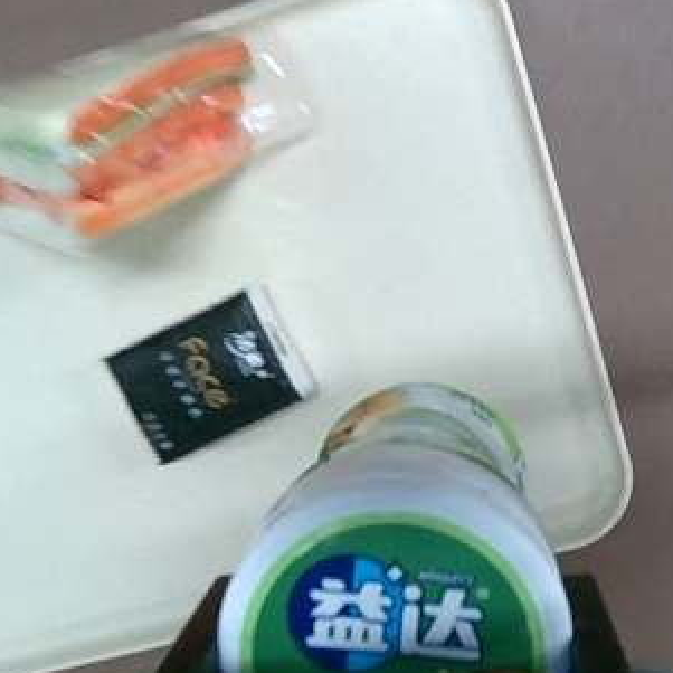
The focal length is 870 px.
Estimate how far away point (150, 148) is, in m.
0.316
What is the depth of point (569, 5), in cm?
36.3
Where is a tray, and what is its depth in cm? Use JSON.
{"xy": [412, 222], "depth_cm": 38.0}
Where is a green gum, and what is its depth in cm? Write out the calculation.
Position in the image: (394, 636)
Edges: (222, 672), (553, 556)
Size in the image = √((553 - 222)² + (672 - 556)²) = 351 px
Actual size ≈ 5.2 cm
Depth = focal length × actual size / size in the image = 870 × 5.2 / 351 = 12.9 cm
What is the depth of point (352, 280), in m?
0.386
